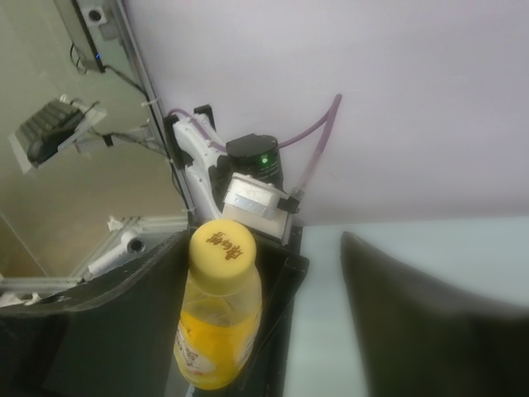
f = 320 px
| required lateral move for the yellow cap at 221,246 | left |
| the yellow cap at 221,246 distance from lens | 6 inches |
